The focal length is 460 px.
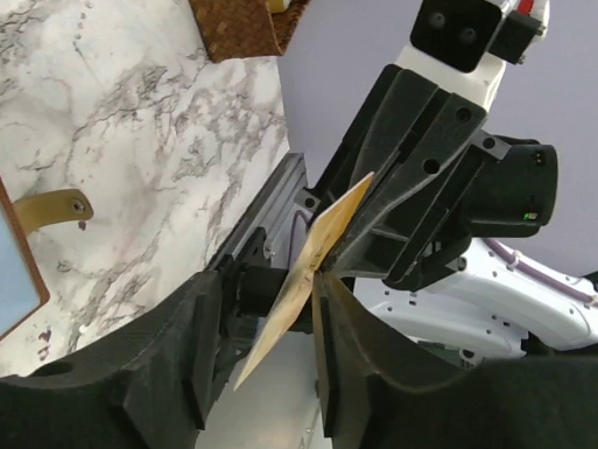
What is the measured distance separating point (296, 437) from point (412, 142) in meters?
0.78

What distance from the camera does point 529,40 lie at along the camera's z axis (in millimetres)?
228

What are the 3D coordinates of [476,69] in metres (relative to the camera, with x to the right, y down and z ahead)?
(0.096, -0.084, 0.248)

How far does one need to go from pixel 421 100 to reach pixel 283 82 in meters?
0.53

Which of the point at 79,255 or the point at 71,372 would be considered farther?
the point at 79,255

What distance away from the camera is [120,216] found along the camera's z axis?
361 millimetres

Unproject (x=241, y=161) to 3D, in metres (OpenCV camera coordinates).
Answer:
(-0.073, -0.080, 0.580)

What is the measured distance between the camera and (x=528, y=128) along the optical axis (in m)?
0.65

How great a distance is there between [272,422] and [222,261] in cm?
33.5

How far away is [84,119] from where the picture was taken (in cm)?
31.8

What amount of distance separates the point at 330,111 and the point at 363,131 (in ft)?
1.66

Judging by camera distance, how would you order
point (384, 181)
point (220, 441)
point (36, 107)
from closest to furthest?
point (384, 181), point (36, 107), point (220, 441)

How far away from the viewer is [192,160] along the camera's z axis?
1.522 feet

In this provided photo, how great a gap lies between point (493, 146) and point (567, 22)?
0.45 meters

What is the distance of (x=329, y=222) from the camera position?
167 mm

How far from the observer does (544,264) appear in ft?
2.53

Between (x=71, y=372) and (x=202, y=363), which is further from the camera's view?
(x=202, y=363)

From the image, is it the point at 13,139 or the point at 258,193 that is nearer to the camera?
the point at 13,139

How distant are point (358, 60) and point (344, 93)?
56mm

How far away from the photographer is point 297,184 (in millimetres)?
790

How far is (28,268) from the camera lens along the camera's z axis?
263 mm

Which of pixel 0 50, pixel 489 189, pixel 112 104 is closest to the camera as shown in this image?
pixel 0 50

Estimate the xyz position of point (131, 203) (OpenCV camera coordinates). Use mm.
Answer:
(-139, -17, 373)
